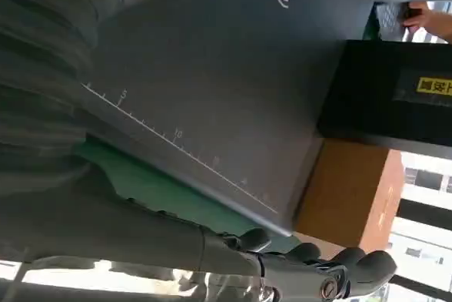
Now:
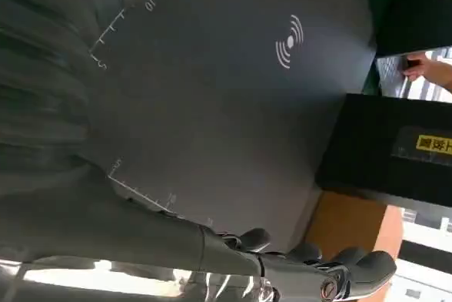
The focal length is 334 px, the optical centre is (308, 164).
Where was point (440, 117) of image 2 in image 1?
[441, 59]
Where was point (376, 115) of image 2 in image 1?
[376, 60]
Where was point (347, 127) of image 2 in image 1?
[347, 74]
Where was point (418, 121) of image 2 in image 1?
[419, 64]
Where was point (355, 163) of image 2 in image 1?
[356, 109]
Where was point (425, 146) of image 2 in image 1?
[426, 89]
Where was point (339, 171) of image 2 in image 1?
[340, 117]
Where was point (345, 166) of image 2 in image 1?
[346, 113]
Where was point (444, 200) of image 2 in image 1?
[445, 141]
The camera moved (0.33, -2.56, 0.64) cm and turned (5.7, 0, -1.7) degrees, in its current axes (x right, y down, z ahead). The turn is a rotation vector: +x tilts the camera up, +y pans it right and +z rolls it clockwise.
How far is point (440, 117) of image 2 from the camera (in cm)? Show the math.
Same point in image 1: (441, 59)
Lens distortion: small
Corrected for the turn = (441, 59) rotated by (-5.7, 0, 1.7) degrees = (440, 98)
Shift in y = 98 - 117 = -19 px
Pixels from centre = 98 - 164 = -66 px
Depth = (focal length * move down - pixels from centre * move ahead) / shift = (334 * (-2.56) - (-66) * 0.64) / (-19) = (-855.04 - (-42.24)) / (-19) = -812.8 / (-19) = 42.8 cm
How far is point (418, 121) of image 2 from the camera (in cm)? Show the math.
Same point in image 1: (419, 64)
Lens distortion: small
Corrected for the turn = (419, 64) rotated by (-5.7, 0, 1.7) degrees = (419, 102)
Shift in y = 102 - 121 = -19 px
Pixels from centre = 102 - 164 = -62 px
Depth = (focal length * move down - pixels from centre * move ahead) / shift = (334 * (-2.56) - (-62) * 0.64) / (-19) = (-855.04 - (-39.68)) / (-19) = -815.36 / (-19) = 42.9 cm
